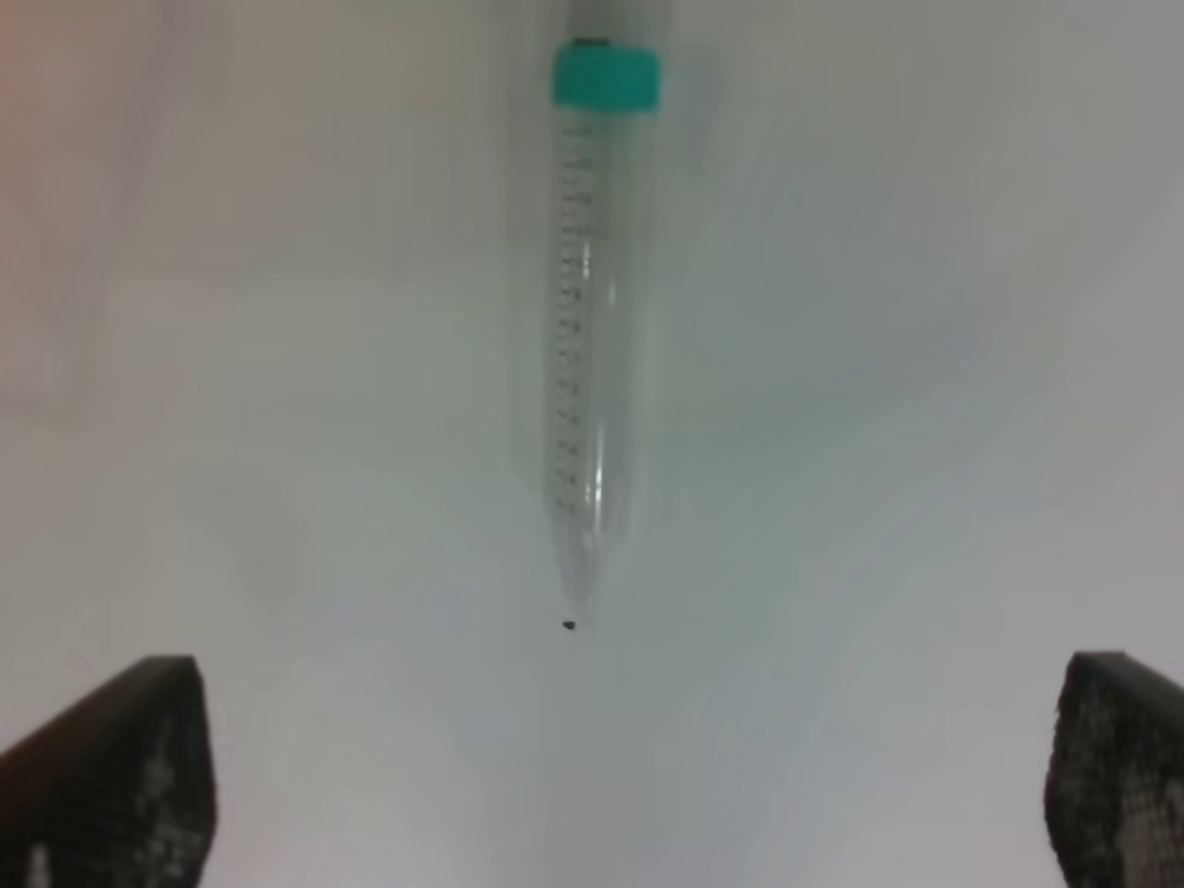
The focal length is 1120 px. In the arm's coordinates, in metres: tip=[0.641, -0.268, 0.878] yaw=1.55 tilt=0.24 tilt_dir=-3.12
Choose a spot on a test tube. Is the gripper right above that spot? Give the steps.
Test tube: at (596, 333)
Going straight down, the gripper lands at: (592, 488)
Offset right in the image ≈ 0.000 m
Offset up in the image ≈ 0.034 m
Image right, in the arm's axes = (cos(yaw), sin(yaw)) = (cos(1.55), sin(1.55)) = (0.021, 1.000)
Image up, in the arm's axes = (-sin(yaw), cos(yaw)) = (-1.000, 0.021)
Move = offset right × image right + offset up × image up = 0.000 × (0.021, 1.000) + 0.034 × (-1.000, 0.021) = (-0.034, 0.001) m
New position = tip + move = (0.641, -0.268) + (-0.034, 0.001) = (0.607, -0.267) m
Length of the move = √((-0.034)² + 0.001²) = 0.034 m
Lined up (within 0.02 m)? 0.034 ≥ 0.02, so no
